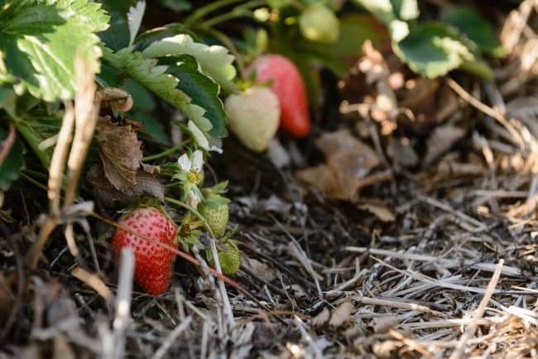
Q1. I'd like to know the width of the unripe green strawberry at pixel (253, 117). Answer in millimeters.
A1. Maybe 29 mm.

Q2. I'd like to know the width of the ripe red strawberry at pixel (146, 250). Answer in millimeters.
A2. Maybe 26 mm.

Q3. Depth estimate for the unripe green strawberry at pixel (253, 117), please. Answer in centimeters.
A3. Maybe 52.4 cm.

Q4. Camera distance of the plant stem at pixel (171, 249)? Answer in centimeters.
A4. Depth: 41.1 cm.

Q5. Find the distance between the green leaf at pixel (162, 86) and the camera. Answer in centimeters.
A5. I'd say 42.5 cm.

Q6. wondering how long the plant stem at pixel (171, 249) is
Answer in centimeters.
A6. About 13.0 cm, I think.

